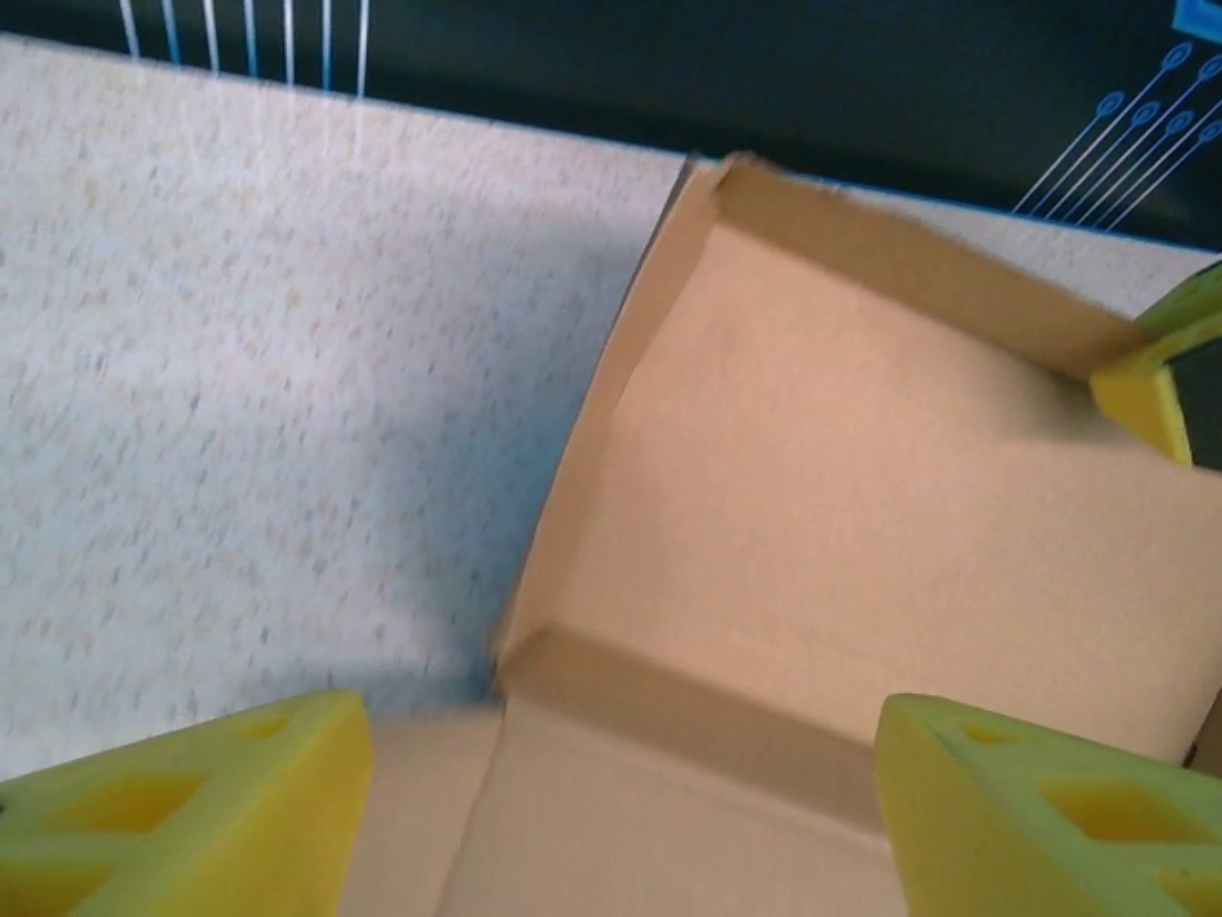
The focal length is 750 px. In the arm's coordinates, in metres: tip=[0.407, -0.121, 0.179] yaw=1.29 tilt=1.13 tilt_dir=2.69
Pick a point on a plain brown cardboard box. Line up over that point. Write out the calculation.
Plain brown cardboard box: pixel (829, 501)
Spot straight below the gripper: (436, 879)
Gap right in the picture ≈ 0.113 m
Gap up in the picture ≈ 0.118 m
Picture right, in the arm's axes = (cos(yaw), sin(yaw)) = (cos(1.29), sin(1.29)) = (0.277, 0.961)
Picture up, in the arm's axes = (-sin(yaw), cos(yaw)) = (-0.961, 0.277)
Move = gap right × picture right + gap up × picture up = 0.113 × (0.277, 0.961) + 0.118 × (-0.961, 0.277) = (-0.082, 0.141) m
New position = tip + move = (0.407, -0.121) + (-0.082, 0.141) = (0.325, 0.020) m
Length of the move = √((-0.082)² + 0.141²) = 0.163 m
Lined up before moving (within 0.02 m)? 0.163 ≥ 0.02, so no
